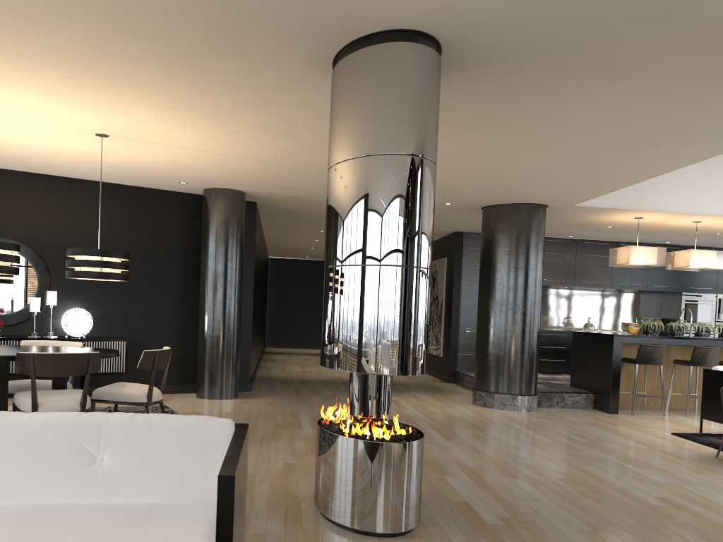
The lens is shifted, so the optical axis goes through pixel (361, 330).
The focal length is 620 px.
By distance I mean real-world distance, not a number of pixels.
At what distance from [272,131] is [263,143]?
428mm

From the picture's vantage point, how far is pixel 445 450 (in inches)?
223

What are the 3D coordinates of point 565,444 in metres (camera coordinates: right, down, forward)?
(2.03, 1.13, 6.19)

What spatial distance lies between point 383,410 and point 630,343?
19.1 ft

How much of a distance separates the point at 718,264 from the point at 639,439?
3.66 meters

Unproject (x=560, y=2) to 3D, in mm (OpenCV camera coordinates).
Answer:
(945, -1556, 2953)

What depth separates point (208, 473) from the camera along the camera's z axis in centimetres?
234

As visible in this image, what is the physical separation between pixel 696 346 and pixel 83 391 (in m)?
7.51

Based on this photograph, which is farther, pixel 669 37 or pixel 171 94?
pixel 171 94

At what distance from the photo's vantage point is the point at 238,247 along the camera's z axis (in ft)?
26.8

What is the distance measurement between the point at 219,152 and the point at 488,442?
3898mm

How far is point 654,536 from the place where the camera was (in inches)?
142

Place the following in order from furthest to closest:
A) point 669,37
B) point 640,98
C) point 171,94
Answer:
point 171,94 → point 640,98 → point 669,37

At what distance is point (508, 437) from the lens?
21.0 ft

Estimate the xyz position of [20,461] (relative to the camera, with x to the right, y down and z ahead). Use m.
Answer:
(-1.23, 0.47, 2.25)

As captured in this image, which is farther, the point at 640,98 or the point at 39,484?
the point at 640,98

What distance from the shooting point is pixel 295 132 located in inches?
210

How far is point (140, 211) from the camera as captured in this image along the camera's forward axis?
8161mm

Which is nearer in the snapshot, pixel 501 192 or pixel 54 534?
pixel 54 534

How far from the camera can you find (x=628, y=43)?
3355 mm

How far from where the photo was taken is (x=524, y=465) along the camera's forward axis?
17.1ft

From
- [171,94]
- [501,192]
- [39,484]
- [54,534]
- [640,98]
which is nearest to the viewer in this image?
[54,534]

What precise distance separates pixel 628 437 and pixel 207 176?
5551mm
